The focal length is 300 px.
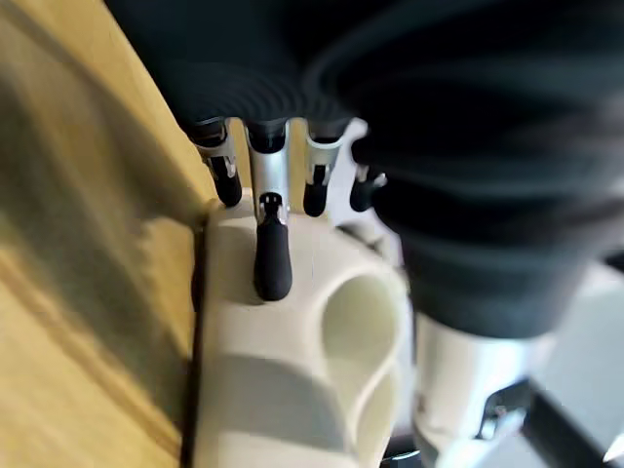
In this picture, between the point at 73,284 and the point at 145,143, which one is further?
the point at 145,143

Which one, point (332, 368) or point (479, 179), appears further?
point (332, 368)

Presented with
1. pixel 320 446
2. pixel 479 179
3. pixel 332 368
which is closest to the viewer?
pixel 479 179

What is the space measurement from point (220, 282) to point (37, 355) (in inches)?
3.74

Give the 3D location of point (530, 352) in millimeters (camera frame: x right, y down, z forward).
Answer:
(71, 34, 103)

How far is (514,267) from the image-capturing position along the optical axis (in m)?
0.064

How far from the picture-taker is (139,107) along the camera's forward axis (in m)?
0.149

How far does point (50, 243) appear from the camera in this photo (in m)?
0.078

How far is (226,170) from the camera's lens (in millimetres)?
149

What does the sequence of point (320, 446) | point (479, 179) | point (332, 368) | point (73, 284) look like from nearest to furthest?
point (479, 179) → point (73, 284) → point (320, 446) → point (332, 368)

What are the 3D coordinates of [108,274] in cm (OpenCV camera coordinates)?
(-6.8, 0.7, 9.8)

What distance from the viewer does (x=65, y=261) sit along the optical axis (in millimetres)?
82

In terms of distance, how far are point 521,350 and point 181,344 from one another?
0.131 metres

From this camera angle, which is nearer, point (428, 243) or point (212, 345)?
point (428, 243)

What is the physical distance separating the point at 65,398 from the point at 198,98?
83mm

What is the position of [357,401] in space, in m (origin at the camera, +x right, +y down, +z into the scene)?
(0.019, 0.077, 0.156)

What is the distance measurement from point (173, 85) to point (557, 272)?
0.105m

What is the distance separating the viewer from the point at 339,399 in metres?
0.152

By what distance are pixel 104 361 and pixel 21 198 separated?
0.158ft

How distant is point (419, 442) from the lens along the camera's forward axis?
0.544 feet

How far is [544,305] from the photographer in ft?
0.261

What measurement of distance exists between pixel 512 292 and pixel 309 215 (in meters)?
0.135

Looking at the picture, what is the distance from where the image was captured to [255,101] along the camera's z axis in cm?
8.1
